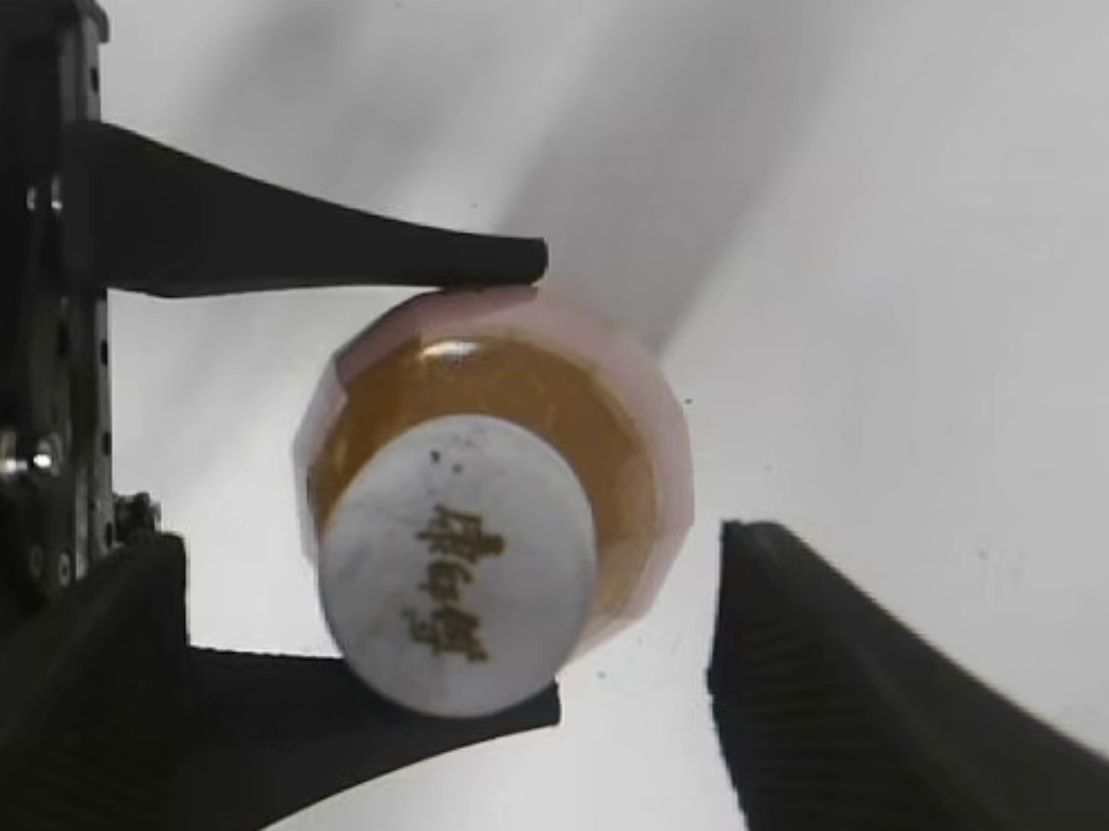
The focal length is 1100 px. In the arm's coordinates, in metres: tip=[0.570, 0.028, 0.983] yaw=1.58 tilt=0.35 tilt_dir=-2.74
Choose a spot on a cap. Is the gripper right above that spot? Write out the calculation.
Cap: at (460, 572)
Where the gripper would land: (454, 608)
Gap right in the picture ≈ 0.001 m
Gap up in the picture ≈ 0.005 m
Picture right, in the arm's axes = (cos(yaw), sin(yaw)) = (cos(1.58), sin(1.58)) = (-0.009, 1.000)
Picture up, in the arm's axes = (-sin(yaw), cos(yaw)) = (-1.000, -0.009)
Move = gap right × picture right + gap up × picture up = 0.001 × (-0.009, 1.000) + 0.005 × (-1.000, -0.009) = (-0.005, 0.001) m
New position = tip + move = (0.570, 0.028) + (-0.005, 0.001) = (0.565, 0.029) m
Length of the move = √((-0.005)² + 0.001²) = 0.005 m
Lined up (within 0.02 m)? 0.005 < 0.02, so yes
